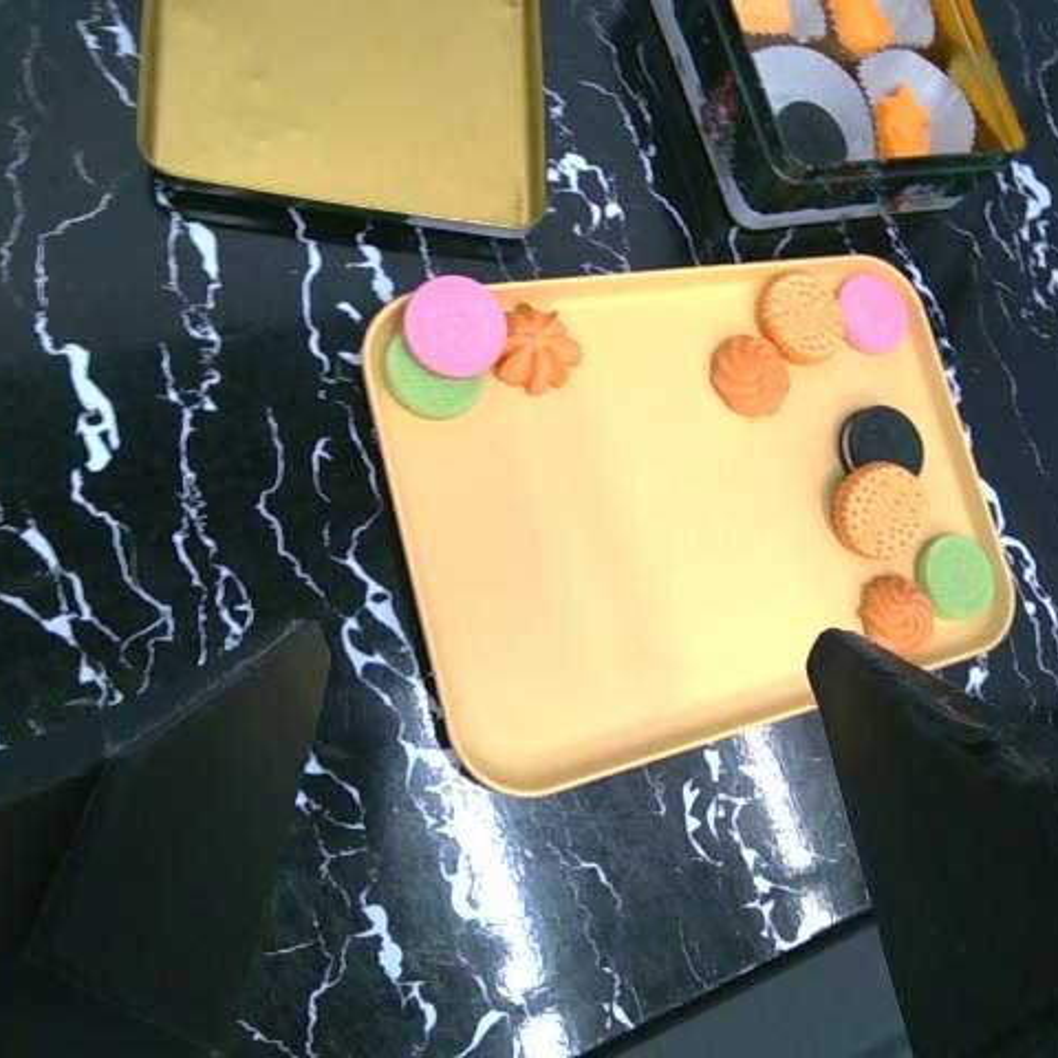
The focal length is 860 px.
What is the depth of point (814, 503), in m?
0.433
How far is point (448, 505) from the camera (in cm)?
36.9
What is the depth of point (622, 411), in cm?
40.7
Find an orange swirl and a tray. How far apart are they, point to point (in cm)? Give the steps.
Orange swirl: pixel (746, 369), depth: about 42.1 cm
Tray: pixel (629, 563), depth: about 39.1 cm
Offset across the image: about 11.1 cm
Depth offset = 42.1 - 39.1 = 3.0 cm
Distance = sqrt(offset across the image^2 + depth offset^2) = sqrt(11.1^2 + 3.0^2) = 11.5 cm
